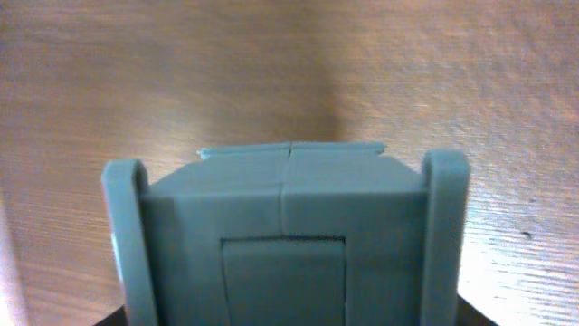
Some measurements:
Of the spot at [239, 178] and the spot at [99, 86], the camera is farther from the spot at [99, 86].
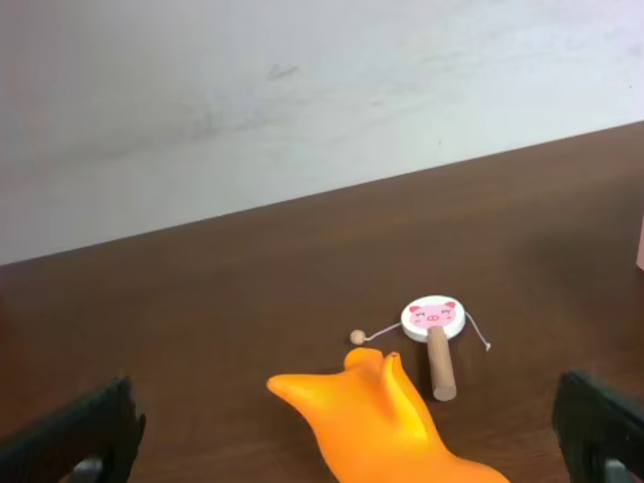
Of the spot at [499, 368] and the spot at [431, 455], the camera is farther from the spot at [499, 368].
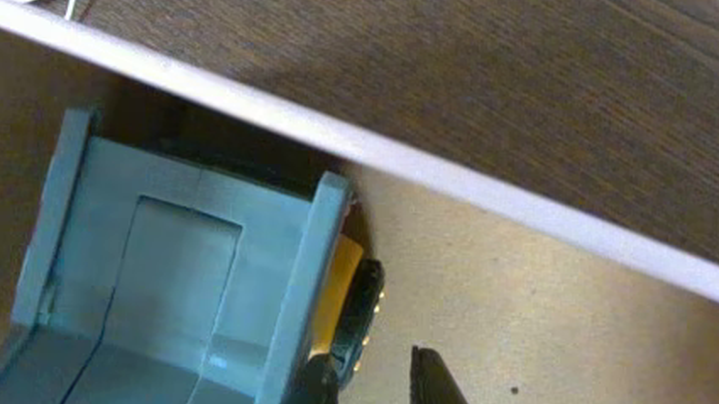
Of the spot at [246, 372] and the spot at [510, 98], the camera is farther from the spot at [510, 98].
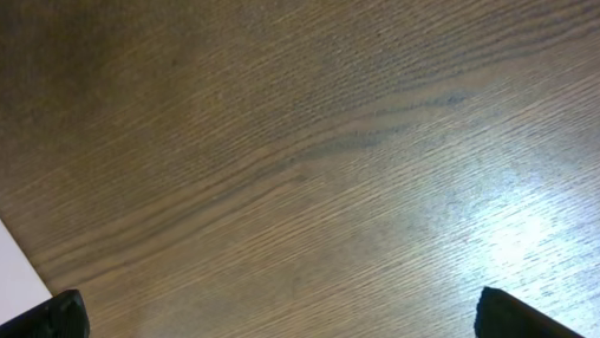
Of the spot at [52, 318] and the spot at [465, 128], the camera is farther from the spot at [465, 128].
